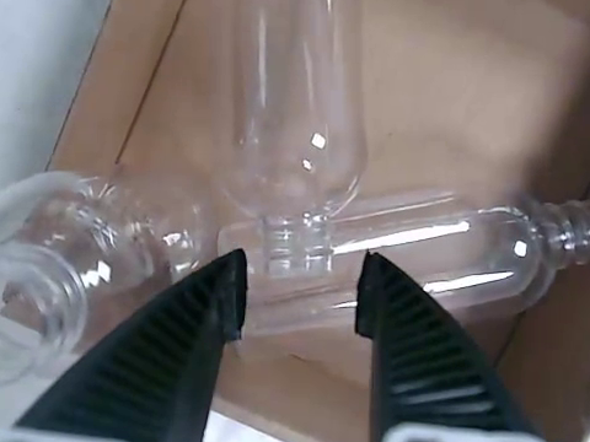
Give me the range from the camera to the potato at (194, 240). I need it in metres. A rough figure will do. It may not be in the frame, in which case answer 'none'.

none

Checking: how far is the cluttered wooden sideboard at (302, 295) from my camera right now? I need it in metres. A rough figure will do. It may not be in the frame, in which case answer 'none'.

none

